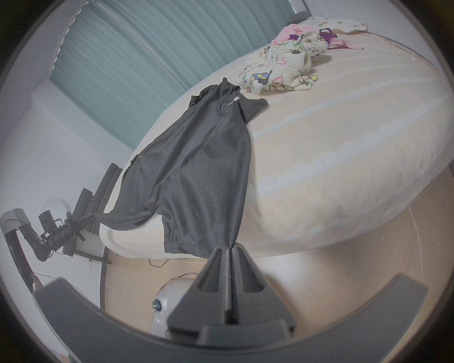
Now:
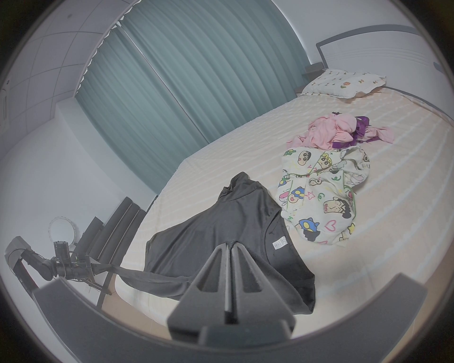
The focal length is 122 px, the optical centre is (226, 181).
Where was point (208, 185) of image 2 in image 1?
[181, 110]
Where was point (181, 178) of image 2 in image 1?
[159, 122]
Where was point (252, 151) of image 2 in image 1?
[225, 76]
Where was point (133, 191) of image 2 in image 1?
[117, 155]
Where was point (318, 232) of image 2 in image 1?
[271, 73]
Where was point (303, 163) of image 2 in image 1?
[264, 56]
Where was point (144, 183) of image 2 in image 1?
[128, 147]
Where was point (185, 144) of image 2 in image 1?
[164, 97]
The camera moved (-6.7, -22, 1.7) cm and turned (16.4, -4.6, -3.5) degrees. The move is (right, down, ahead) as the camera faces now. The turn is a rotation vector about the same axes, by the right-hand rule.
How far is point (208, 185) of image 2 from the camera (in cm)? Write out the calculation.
Same point in image 1: (181, 110)
Lens distortion: too large to triangulate
Depth ≈ 62.7 cm
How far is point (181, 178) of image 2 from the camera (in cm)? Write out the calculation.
Same point in image 1: (159, 122)
Lens distortion: too large to triangulate
Depth ≈ 99.4 cm
